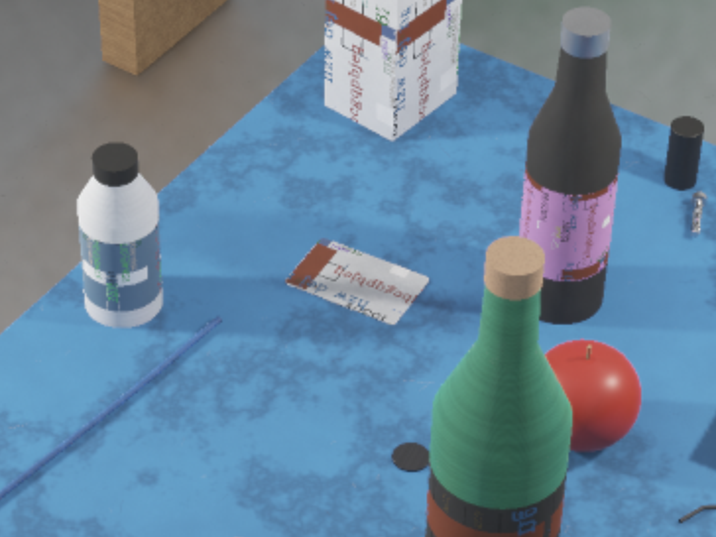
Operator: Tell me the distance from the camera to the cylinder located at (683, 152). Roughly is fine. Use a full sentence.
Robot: By my estimate, the cylinder located at (683, 152) is 1.7 m from the camera.
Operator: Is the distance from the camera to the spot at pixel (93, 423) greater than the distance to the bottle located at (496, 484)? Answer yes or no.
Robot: yes
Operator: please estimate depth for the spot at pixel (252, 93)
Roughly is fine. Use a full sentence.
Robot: The z-distance from the camera to the spot at pixel (252, 93) is 3.0 m.
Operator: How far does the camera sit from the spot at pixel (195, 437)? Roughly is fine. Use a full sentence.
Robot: In camera coordinates, the spot at pixel (195, 437) has a depth of 1.6 m.
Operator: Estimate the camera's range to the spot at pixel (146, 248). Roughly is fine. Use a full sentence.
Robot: From the viewpoint of this photo, the spot at pixel (146, 248) is 1.6 m away.
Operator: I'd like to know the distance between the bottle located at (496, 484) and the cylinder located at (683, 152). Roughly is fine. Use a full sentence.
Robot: The real-world distance between the bottle located at (496, 484) and the cylinder located at (683, 152) is approximately 0.5 m.
